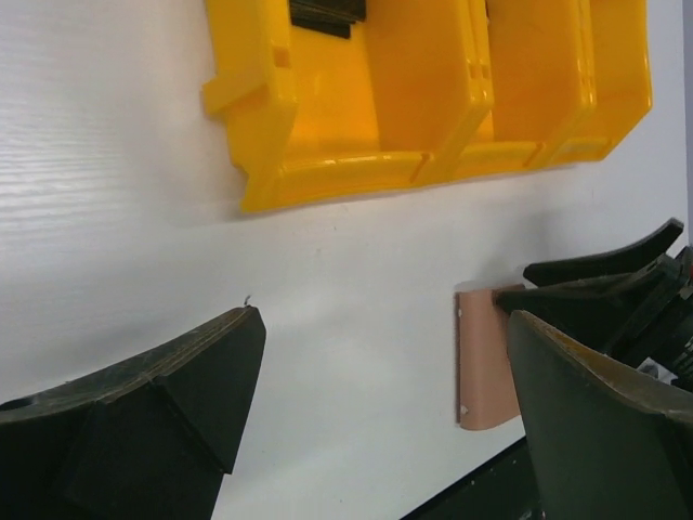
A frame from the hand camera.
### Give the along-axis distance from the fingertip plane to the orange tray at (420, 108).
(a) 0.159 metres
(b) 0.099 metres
a

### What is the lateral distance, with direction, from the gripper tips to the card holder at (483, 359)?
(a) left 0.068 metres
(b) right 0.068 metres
b

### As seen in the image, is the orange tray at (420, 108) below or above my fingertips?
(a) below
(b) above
b

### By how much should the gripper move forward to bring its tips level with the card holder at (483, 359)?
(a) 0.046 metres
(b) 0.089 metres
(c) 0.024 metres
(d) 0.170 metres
b

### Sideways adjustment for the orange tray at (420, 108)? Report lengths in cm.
right 1.6 centimetres

